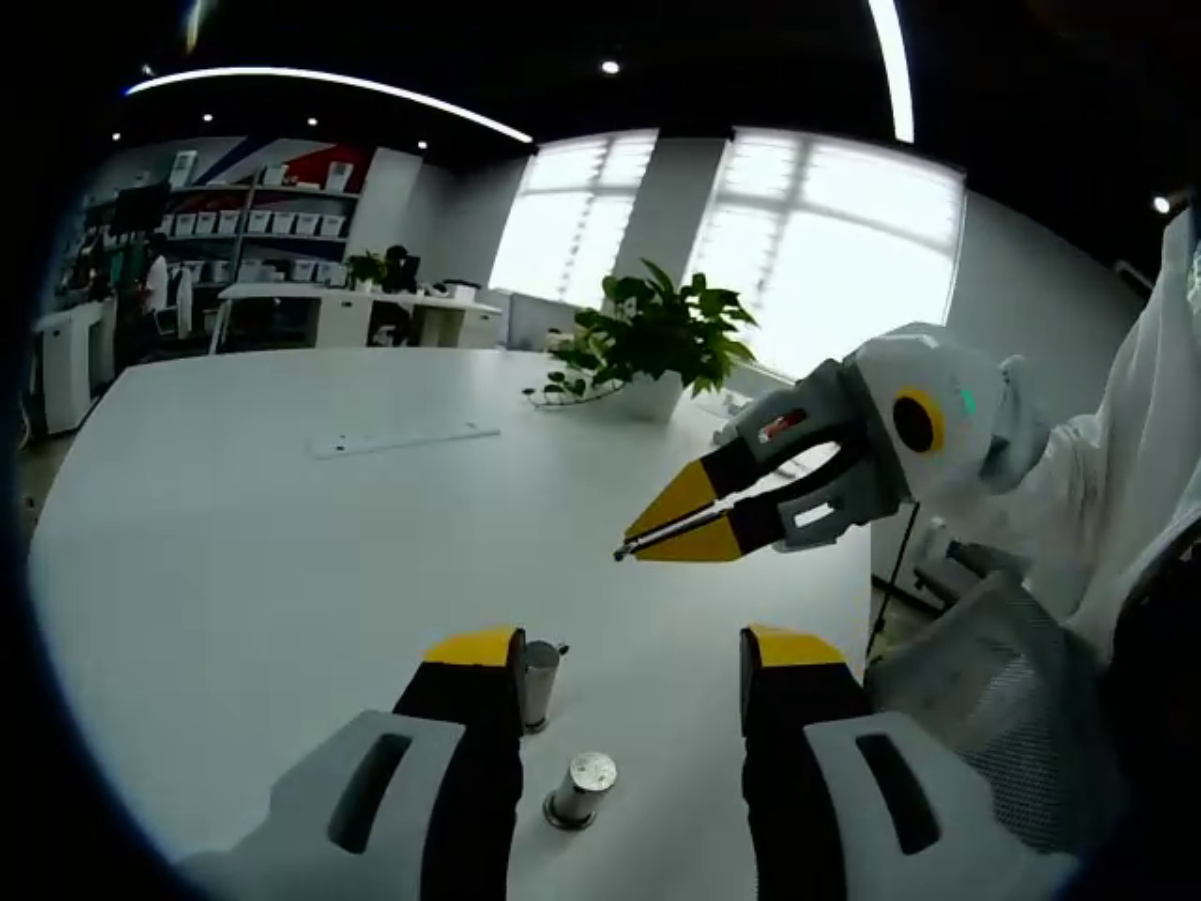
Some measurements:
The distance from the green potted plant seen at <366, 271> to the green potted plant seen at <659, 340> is 285.2cm.
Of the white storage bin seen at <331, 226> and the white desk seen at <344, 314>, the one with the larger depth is the white storage bin.
